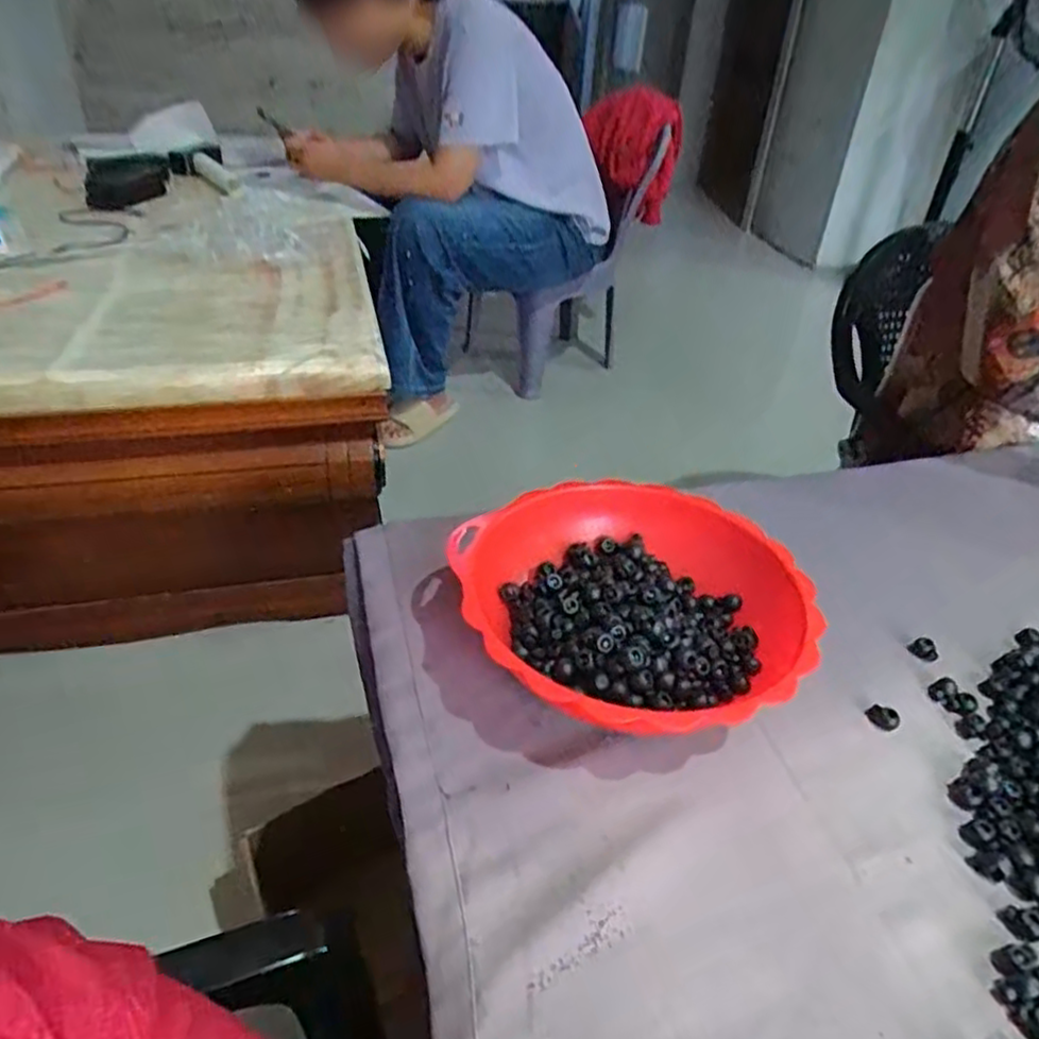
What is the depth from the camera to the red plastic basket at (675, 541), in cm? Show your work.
Opposite edges: (461, 615), (824, 615)
Real span parallel to the image plane ≈ 26.1 cm
Span in the image = 824 − 461 = 363 px
Focal length ≈ 750 px
Distance from the camera = focal length × real span / span in the image = 750 × 26.1 / 363 = 53.9 cm
